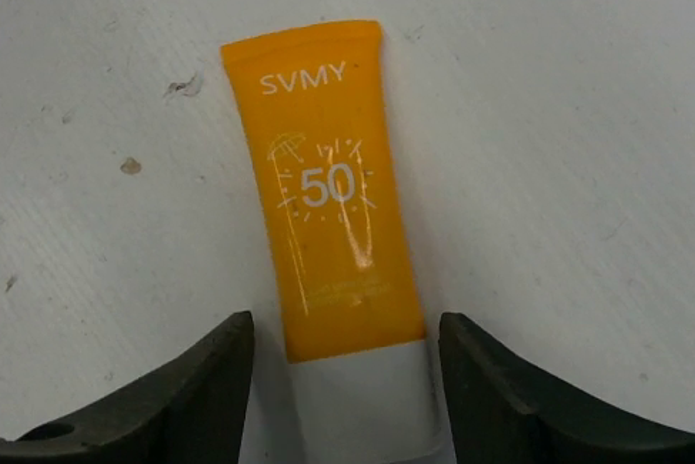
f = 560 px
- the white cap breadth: 0.034 m
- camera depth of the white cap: 0.133 m
